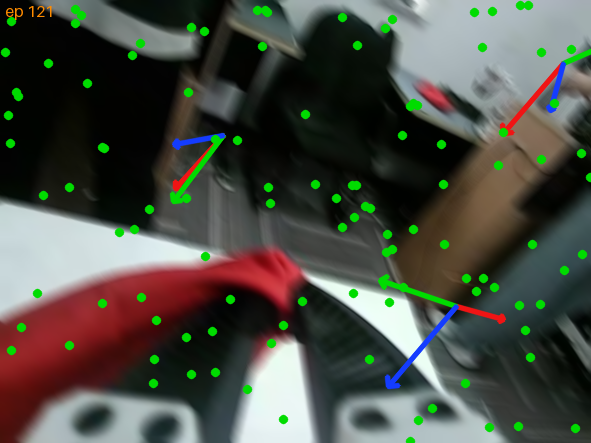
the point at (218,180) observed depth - 1.85m
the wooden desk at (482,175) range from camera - 1.80m
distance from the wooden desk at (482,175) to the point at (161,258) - 1.60m
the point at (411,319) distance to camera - 0.65m
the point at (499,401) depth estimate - 1.70m
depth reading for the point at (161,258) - 0.52m
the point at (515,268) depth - 1.67m
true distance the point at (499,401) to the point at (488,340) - 0.24m
